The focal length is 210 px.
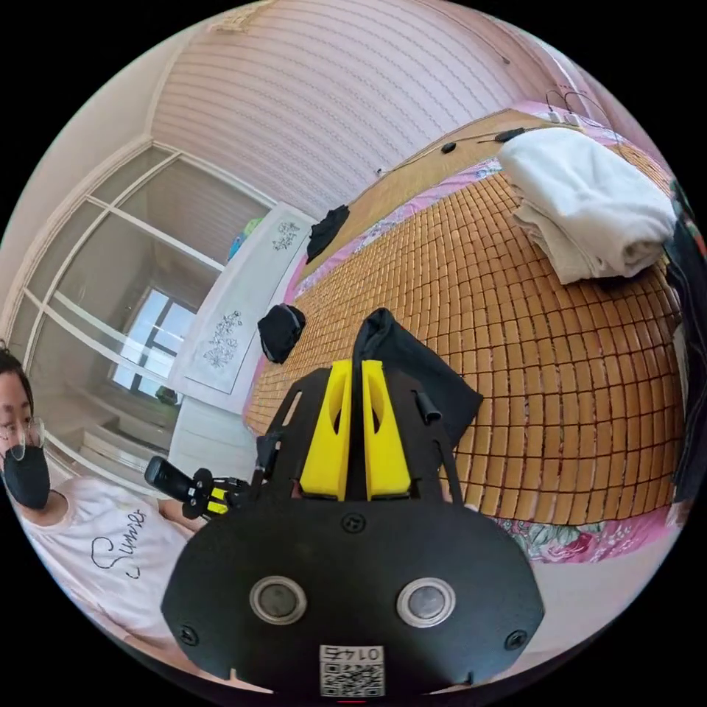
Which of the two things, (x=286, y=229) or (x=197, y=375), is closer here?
(x=197, y=375)

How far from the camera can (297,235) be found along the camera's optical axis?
1918 mm

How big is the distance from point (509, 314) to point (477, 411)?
7.96 inches

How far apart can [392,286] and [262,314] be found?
1341 mm

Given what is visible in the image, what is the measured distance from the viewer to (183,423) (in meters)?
1.30

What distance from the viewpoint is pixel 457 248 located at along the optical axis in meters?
0.50

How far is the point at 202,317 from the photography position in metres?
1.39

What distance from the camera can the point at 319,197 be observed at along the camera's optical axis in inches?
71.50

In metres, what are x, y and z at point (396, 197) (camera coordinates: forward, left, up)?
(0.982, -0.260, 0.955)

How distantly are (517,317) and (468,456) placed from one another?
27.6 centimetres

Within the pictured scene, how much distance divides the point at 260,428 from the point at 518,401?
44.81 inches

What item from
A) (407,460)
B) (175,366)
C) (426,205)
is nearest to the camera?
(407,460)

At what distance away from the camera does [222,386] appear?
141.1 cm

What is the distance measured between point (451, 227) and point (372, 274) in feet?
1.18

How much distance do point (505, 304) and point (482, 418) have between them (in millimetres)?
236

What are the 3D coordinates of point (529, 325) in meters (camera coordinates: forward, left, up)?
(0.295, -0.328, 0.064)

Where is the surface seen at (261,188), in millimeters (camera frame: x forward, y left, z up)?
(1758, 1057, 1974)

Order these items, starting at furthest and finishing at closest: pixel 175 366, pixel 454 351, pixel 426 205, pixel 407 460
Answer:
pixel 175 366 → pixel 426 205 → pixel 454 351 → pixel 407 460

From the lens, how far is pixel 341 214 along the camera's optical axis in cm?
160.1

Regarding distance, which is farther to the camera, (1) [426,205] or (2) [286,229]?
(2) [286,229]

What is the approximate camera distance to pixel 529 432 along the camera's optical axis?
23.8 cm

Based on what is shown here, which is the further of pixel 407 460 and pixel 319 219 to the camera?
pixel 319 219

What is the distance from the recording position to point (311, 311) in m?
1.13
